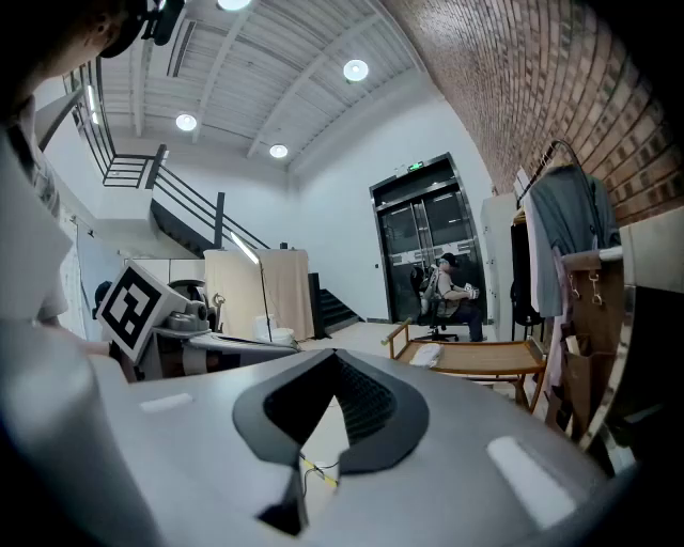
(1) From the camera, how far is point column 208, row 247? Report lengths in m. Digits only.
Solution: 2.67
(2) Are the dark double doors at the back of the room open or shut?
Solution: They are shut.
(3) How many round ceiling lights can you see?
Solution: There are four round ceiling lights in view.
(4) Tell me the distance from the viewpoint to the point located at column 428, row 354. Report lengths in m. Digits only.
Solution: 0.65
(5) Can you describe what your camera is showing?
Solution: A fisheye view of a high-ceilinged white room with a brick wall, a dark staircase, a clothes rack, a wooden-framed bench and a person seated near dark double doors.
